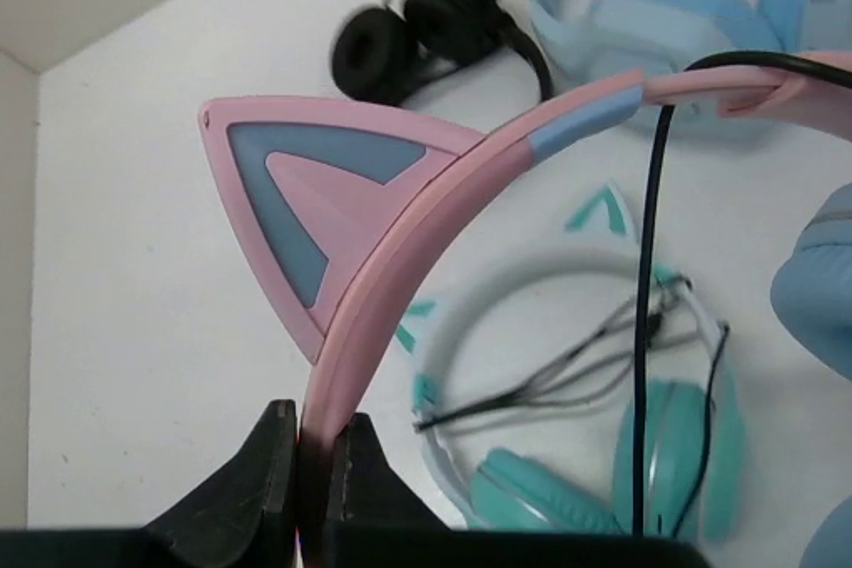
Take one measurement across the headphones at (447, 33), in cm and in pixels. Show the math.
True span ~ 13.7 cm
Edges: (338, 37), (522, 31)
Span in pixels = sqrt((522 - 338)**2 + (37 - 31)**2) = 184 px
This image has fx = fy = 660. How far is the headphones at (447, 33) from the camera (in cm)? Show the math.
Depth = focal length * true span / span in pixels = 660 * 13.7 / 184 = 49.1 cm
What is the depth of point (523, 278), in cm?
42.6
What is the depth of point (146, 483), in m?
0.53
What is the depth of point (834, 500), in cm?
33.5
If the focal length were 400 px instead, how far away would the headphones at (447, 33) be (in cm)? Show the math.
Depth = focal length * true span / span in pixels = 400 * 13.7 / 184 = 29.8 cm
